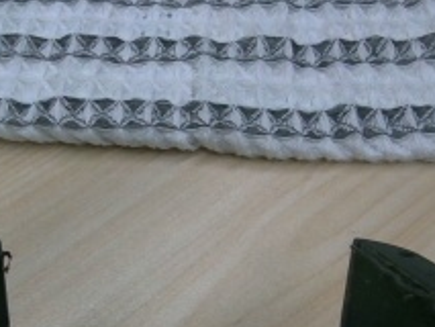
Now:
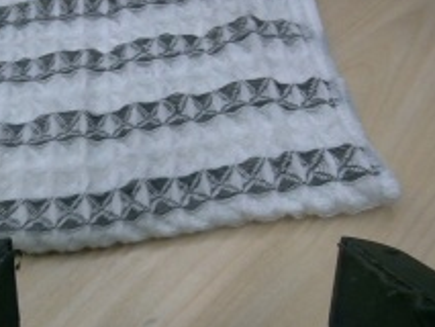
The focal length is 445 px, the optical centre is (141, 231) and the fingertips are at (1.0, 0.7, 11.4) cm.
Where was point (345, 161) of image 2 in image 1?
out of view
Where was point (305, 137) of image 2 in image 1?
out of view
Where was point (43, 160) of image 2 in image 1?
[251, 76]
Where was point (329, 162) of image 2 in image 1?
out of view
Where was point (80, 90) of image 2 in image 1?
[281, 21]
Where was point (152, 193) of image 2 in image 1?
[359, 118]
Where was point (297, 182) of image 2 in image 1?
out of view
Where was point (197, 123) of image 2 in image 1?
[396, 65]
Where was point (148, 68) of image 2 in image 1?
[343, 11]
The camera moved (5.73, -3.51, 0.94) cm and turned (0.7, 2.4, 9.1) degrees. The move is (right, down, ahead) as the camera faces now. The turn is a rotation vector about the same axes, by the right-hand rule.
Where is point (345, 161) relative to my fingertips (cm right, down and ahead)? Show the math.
Same point in image 1: out of view, so can't triangulate
Estimated depth ≈ 14.3 cm
Right of the camera = (x - centre x) * depth / focal length = (345 - 141) * 14.3 / 445 = 6.6 cm
Down from the camera = (y - centre y) * depth / focal length = (161 - 231) * 14.3 / 445 = -2.2 cm
From the fingertips = (right, down, depth) - fingertips = (6.6, -2.2, 14.3) - (1.0, 0.7, 11.4) = (5.6, -2.9, 2.9) cm
Would closing now pinch that exact spot? no
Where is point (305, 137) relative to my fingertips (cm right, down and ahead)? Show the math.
Same point in image 1: out of view, so can't triangulate
Estimated depth ≈ 15.1 cm
Right of the camera = (x - centre x) * depth / focal length = (305 - 141) * 15.1 / 445 = 5.6 cm
Down from the camera = (y - centre y) * depth / focal length = (137 - 231) * 15.1 / 445 = -3.2 cm
From the fingertips = (right, down, depth) - fingertips = (5.6, -3.2, 15.1) - (1.0, 0.7, 11.4) = (4.6, -3.9, 3.7) cm
Would closing now pinch that exact spot? no
